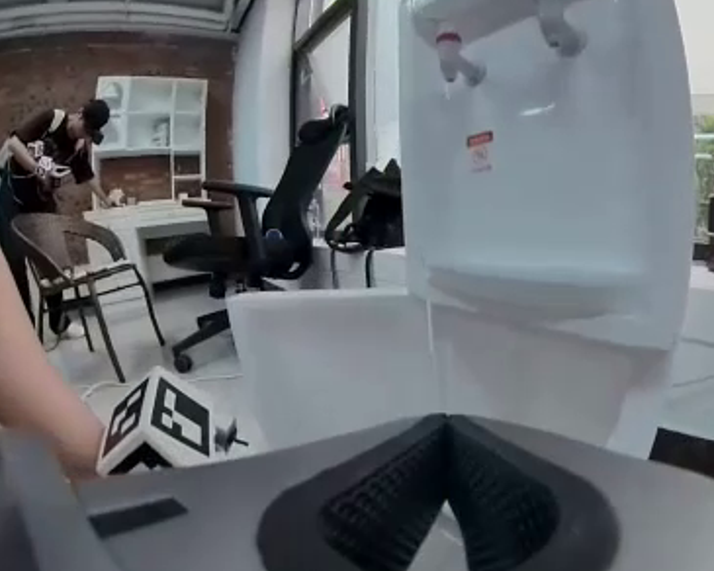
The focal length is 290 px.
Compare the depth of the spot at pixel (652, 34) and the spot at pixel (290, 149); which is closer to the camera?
the spot at pixel (652, 34)

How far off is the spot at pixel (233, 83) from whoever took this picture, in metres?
2.7 m

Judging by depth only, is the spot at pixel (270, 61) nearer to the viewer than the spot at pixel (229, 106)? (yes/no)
yes

